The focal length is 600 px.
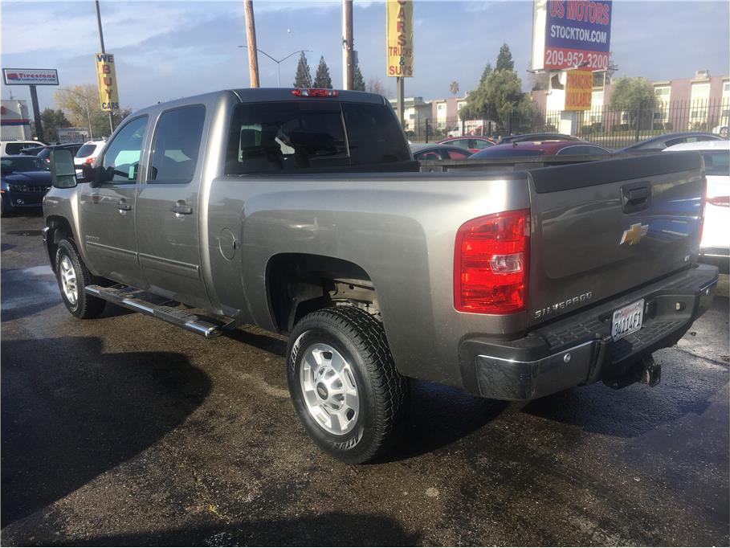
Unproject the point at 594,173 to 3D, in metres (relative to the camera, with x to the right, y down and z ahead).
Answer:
(1.05, -0.46, 2.75)

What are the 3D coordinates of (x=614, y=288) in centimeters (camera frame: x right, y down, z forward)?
(126, 7, 304)

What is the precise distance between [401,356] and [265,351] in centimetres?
245

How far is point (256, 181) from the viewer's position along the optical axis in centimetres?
349

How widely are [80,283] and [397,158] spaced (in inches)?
130

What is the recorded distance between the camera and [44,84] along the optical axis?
62.0m

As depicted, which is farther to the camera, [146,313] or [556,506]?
[146,313]

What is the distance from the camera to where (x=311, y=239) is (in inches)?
124

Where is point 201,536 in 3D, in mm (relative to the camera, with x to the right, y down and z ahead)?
(-741, 1192, 2734)

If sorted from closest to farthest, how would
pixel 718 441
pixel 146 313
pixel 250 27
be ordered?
pixel 718 441, pixel 146 313, pixel 250 27

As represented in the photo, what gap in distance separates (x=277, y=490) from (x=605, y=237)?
205cm

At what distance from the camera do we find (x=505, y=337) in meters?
2.58

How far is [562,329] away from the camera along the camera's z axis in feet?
8.97

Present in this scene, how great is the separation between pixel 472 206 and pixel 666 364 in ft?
9.83

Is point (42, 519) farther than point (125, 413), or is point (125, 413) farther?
point (125, 413)

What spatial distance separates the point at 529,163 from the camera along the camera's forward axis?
4423 millimetres

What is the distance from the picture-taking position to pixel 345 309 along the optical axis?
3262mm

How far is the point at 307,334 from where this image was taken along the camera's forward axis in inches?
130

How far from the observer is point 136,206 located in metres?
4.56

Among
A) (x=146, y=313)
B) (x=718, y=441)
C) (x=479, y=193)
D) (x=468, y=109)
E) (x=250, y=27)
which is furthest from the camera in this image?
(x=468, y=109)

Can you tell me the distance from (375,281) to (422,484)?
1093mm

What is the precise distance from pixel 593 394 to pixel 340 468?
6.34ft

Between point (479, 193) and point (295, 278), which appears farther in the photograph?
point (295, 278)
